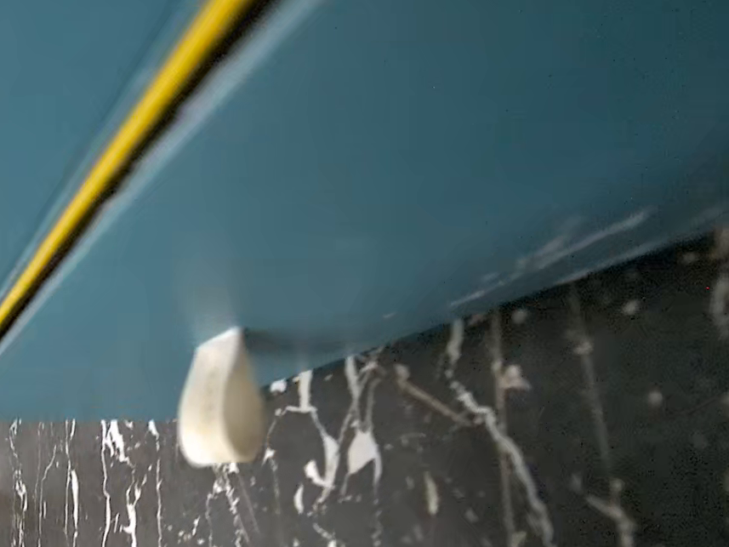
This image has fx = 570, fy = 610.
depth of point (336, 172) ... 5.9 cm.
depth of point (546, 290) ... 11.0 cm.
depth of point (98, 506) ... 22.9 cm.
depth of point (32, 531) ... 29.2 cm.
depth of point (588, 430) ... 10.1 cm.
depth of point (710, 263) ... 9.6 cm.
